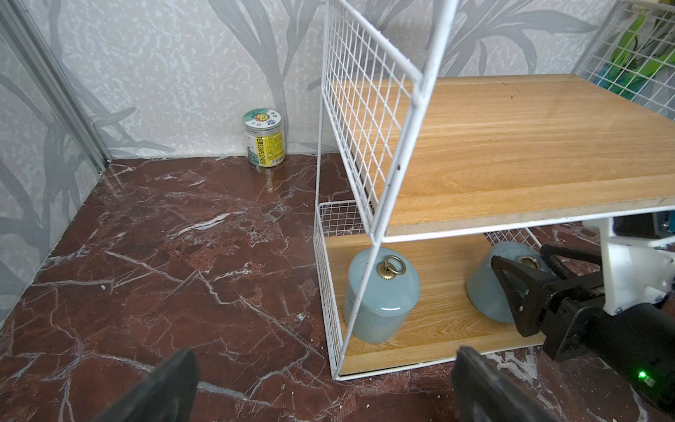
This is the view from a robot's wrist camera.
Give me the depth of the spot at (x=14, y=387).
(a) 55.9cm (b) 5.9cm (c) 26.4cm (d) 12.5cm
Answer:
(c)
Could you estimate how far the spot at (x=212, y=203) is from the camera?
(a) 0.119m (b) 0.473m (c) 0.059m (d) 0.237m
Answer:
(b)
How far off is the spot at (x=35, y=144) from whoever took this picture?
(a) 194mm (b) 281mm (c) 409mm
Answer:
(c)
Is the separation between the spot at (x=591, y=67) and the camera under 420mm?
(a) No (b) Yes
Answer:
(a)
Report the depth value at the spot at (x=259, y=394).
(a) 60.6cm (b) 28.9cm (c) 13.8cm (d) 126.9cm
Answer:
(b)
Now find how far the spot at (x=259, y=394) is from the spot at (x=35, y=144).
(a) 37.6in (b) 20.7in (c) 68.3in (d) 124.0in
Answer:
(b)
